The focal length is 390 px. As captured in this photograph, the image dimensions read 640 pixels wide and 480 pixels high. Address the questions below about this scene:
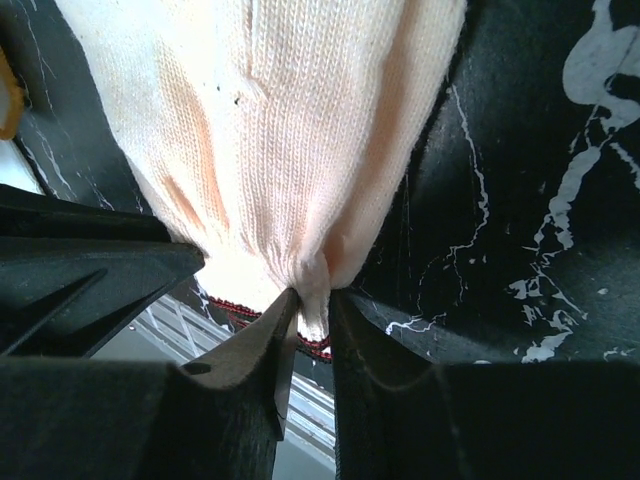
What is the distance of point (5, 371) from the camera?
0.032 m

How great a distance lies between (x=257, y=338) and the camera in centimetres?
9.2

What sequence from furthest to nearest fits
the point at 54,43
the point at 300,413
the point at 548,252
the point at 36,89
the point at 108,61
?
the point at 300,413
the point at 36,89
the point at 54,43
the point at 108,61
the point at 548,252

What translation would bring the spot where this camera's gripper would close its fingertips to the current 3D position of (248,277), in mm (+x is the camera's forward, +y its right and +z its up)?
(4, -26, 7)

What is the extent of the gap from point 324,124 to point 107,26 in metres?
0.085

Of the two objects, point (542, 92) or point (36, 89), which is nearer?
point (542, 92)

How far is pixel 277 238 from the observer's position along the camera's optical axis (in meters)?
0.127

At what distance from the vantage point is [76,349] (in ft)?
0.523

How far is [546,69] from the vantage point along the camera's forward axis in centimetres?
7.7

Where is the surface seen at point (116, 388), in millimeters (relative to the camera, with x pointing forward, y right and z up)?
(31, -16, -12)

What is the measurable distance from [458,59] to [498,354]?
0.300 ft

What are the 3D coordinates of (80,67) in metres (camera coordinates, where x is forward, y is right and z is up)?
(0.175, -0.109, 0.080)

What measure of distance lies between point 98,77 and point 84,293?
8.0cm

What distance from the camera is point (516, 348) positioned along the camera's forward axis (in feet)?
0.398

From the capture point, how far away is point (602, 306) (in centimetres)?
9.8

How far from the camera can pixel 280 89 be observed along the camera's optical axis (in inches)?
3.79

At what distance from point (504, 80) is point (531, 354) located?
0.269 feet

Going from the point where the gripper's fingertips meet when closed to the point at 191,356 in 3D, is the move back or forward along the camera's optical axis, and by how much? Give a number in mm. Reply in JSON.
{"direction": "forward", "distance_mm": 175}

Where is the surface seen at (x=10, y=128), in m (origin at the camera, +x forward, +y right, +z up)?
(0.236, -0.189, 0.070)

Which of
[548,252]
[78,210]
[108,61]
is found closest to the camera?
[548,252]

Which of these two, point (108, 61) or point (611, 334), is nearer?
point (611, 334)

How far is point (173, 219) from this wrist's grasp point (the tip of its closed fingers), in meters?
0.062

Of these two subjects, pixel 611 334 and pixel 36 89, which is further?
pixel 36 89

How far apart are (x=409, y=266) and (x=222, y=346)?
6.7cm

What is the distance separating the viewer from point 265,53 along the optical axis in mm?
92

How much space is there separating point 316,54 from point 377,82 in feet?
0.050

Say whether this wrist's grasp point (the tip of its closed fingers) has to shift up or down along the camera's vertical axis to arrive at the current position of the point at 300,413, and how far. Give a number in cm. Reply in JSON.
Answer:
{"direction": "down", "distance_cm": 9.2}
